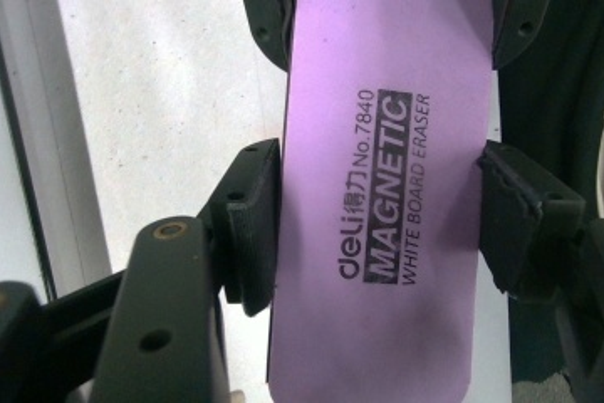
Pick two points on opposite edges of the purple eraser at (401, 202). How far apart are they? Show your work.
Physical size: about 4.7 cm
Opposite edges: (284, 194), (478, 208)
Size in the image = sqrt((478 - 284)^2 + (208 - 194)^2) = 195 px
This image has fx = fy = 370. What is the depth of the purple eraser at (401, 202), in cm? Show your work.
Depth = focal length * physical size / size in the image = 370 * 4.7 / 195 = 8.9 cm
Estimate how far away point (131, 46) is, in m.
0.159
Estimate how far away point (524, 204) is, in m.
0.072
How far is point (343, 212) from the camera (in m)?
0.086
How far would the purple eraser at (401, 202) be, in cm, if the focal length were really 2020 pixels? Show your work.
Depth = focal length * physical size / size in the image = 2020 * 4.7 / 195 = 48.7 cm
